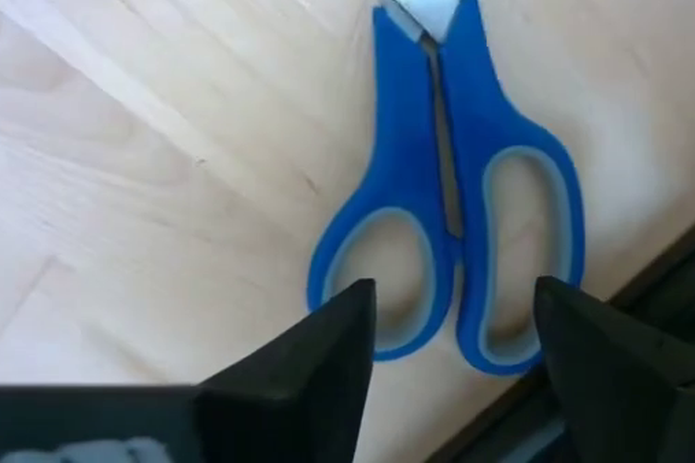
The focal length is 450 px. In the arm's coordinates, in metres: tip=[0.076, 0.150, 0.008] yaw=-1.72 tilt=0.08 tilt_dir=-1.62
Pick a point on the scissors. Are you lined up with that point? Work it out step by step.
Scissors: pixel (494, 134)
Going straight down, the gripper lands at: (445, 268)
Offset right in the picture ≈ 0.012 m
Offset up in the picture ≈ 0.036 m
Picture right, in the arm's axes = (cos(yaw), sin(yaw)) = (cos(-1.72), sin(-1.72)) = (-0.149, -0.989)
Picture up, in the arm's axes = (-sin(yaw), cos(yaw)) = (0.989, -0.149)
Move = offset right × picture right + offset up × picture up = 0.012 × (-0.149, -0.989) + 0.036 × (0.989, -0.149) = (0.034, -0.017) m
New position = tip + move = (0.076, 0.150) + (0.034, -0.017) = (0.110, 0.133) m
Distance to move = √(0.034² + (-0.017)²) = 0.038 m
Lined up (within 0.02 m)? 0.038 ≥ 0.02, so no
